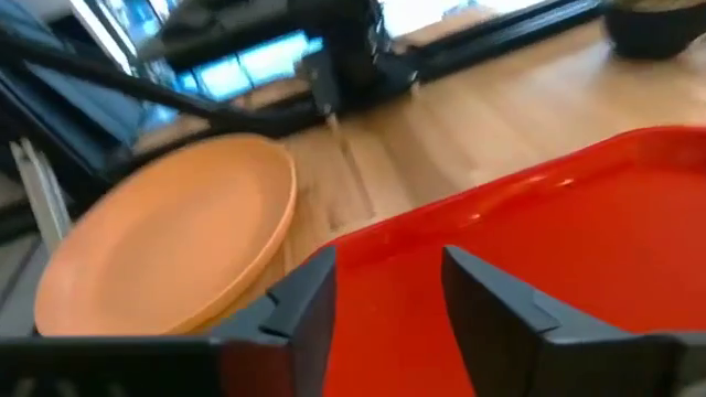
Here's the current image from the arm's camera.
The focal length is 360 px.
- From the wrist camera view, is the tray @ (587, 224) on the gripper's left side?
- no
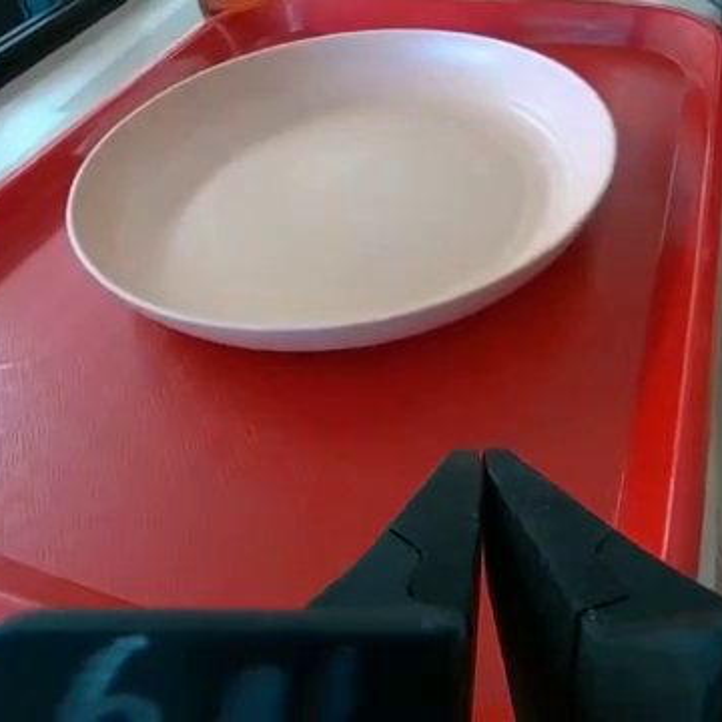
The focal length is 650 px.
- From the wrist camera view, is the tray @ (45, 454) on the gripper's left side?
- yes
